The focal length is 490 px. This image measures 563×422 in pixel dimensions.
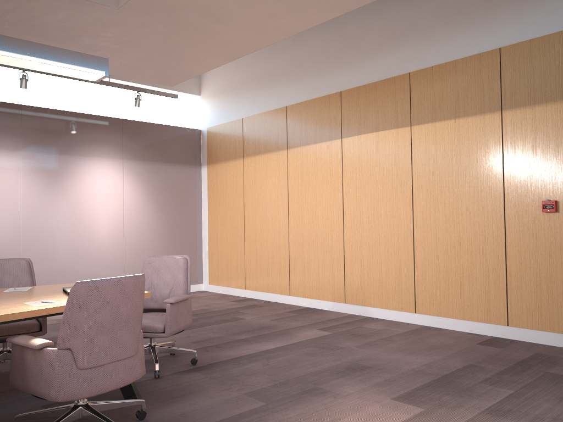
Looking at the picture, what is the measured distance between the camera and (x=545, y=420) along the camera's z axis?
117 inches

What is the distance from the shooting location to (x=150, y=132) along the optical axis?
852 cm

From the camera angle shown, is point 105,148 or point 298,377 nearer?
point 298,377

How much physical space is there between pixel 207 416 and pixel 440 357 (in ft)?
7.48

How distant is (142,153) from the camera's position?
841 cm

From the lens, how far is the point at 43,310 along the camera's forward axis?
9.52 ft

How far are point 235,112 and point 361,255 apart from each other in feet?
11.7

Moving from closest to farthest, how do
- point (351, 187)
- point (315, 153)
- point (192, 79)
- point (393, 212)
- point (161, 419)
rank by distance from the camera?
point (161, 419) → point (393, 212) → point (351, 187) → point (315, 153) → point (192, 79)

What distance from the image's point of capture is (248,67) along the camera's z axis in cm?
821

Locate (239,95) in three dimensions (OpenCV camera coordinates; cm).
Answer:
(-72, -198, 838)

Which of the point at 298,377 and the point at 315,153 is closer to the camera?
the point at 298,377

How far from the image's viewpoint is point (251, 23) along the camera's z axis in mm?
4523

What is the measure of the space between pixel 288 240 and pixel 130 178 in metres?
2.95

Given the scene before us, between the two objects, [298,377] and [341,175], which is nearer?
[298,377]

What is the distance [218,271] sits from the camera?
8.79 metres

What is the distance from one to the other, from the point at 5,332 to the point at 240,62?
230 inches

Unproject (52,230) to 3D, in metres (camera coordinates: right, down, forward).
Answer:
(-3.46, 0.29, 7.36)

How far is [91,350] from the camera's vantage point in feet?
8.58

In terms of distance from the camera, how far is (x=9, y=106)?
7.02 metres

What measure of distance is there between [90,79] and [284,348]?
3011 millimetres

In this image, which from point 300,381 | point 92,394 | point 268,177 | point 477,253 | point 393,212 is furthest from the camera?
point 268,177

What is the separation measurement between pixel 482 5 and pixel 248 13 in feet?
8.79

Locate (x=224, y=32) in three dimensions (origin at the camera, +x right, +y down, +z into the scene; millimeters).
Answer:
(-552, -1732, 4733)
